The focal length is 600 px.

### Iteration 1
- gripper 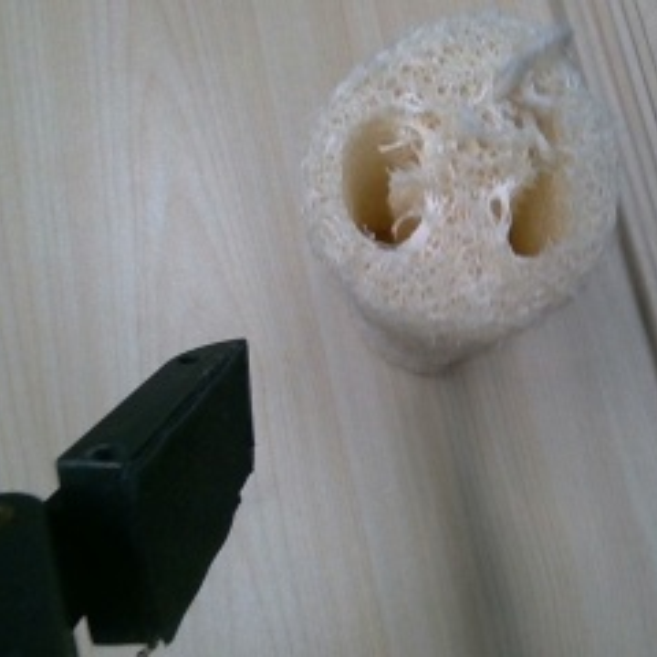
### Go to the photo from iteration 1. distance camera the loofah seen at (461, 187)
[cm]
approximately 11.7 centimeters


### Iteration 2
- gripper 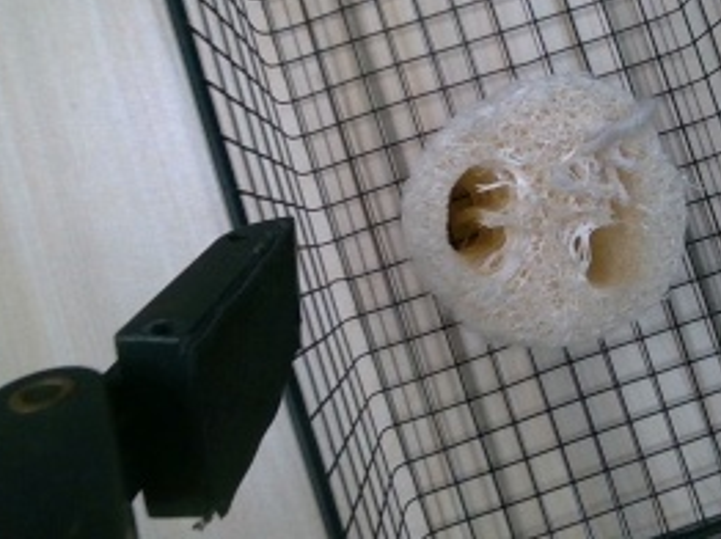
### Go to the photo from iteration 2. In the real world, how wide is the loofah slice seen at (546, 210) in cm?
approximately 6.0 centimeters

